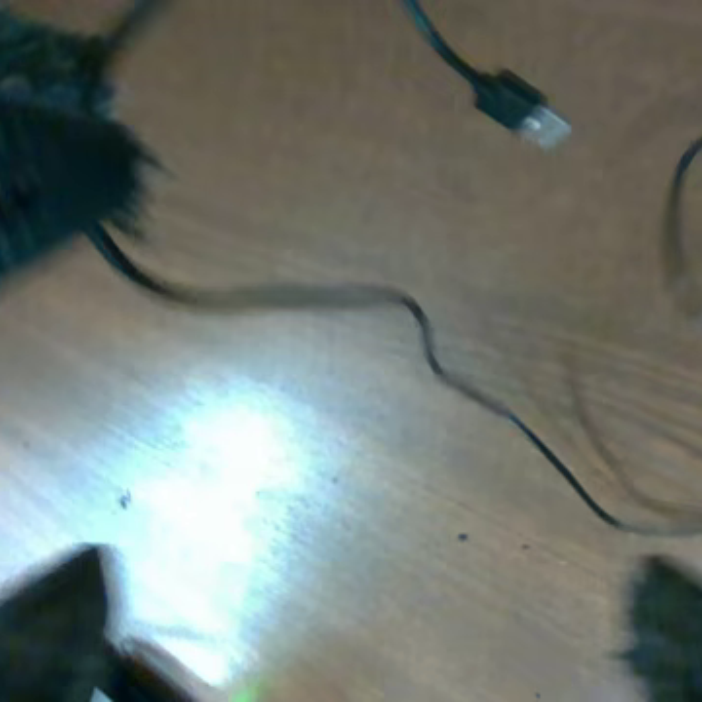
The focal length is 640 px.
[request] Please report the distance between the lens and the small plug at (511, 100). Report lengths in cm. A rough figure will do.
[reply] 28 cm.
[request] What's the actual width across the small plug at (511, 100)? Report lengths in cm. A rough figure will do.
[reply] 2 cm.
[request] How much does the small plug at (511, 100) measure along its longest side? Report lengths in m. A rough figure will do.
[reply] 0.05 m.
